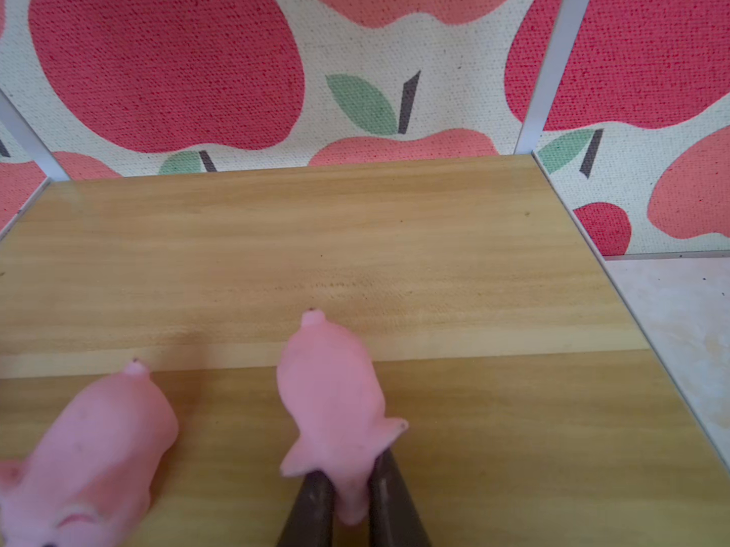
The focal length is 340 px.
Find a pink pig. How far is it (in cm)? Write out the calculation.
Pixel: (71, 497)
Edges: (48, 430), (124, 539)
Apparent span = √((124 − 48)² + (539 − 430)²) = 133 px
Real span ≈ 3.3 cm
Depth = focal length × real span ÷ apparent span = 340 × 3.3 ÷ 133 = 8.4 cm
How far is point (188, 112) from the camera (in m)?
0.272
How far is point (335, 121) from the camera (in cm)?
27.9
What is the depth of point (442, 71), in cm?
25.5
